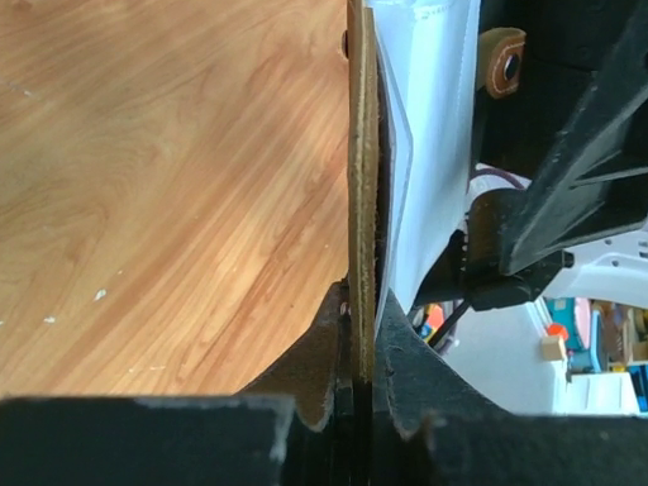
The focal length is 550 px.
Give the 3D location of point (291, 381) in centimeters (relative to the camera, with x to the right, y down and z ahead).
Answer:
(-0.5, 2.1, 8.3)

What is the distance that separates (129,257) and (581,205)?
0.217m

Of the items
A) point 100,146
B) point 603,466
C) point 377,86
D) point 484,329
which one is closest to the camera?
point 603,466

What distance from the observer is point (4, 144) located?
24.8cm

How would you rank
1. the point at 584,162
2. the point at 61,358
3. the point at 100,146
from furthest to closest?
the point at 100,146, the point at 61,358, the point at 584,162

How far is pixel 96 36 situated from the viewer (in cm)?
29.5

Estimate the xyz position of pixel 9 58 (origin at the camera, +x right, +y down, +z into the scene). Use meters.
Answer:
(-0.142, -0.084, 0.256)

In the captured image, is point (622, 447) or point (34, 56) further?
point (34, 56)

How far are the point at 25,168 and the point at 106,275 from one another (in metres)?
0.061

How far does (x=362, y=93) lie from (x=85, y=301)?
0.221 metres

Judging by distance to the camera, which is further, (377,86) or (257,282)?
(257,282)

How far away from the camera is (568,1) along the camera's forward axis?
18.3cm

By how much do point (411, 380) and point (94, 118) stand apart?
25.5 cm

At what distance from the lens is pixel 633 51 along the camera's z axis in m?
0.166

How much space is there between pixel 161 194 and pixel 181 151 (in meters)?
0.033

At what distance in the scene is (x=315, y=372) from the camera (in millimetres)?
87

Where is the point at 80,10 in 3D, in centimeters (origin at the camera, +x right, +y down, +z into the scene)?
(-12.5, -12.0, 28.9)

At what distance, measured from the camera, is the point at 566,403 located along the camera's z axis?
0.918 metres

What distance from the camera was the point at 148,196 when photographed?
0.305 m

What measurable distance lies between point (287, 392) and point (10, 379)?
0.664ft

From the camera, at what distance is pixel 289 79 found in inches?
16.76

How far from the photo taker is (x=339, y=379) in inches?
3.37

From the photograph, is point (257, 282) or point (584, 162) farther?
point (257, 282)
